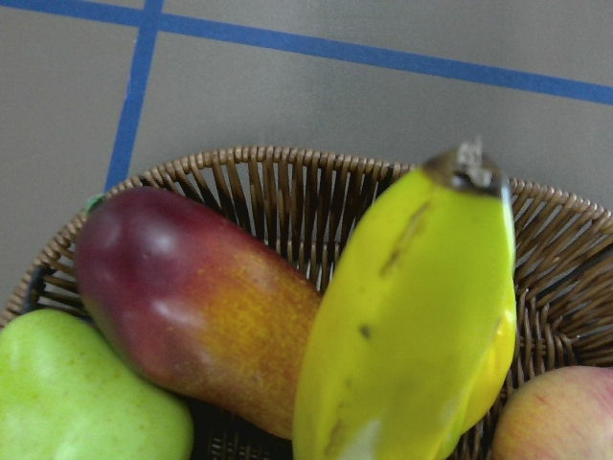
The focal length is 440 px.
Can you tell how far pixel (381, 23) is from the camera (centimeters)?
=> about 24 centimeters
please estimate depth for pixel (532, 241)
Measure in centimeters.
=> about 20 centimeters
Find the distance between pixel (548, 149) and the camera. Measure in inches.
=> about 9 inches
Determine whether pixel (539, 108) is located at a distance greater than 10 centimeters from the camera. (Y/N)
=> Y
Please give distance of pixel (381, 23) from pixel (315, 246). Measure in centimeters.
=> about 13 centimeters
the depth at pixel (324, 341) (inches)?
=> about 5 inches
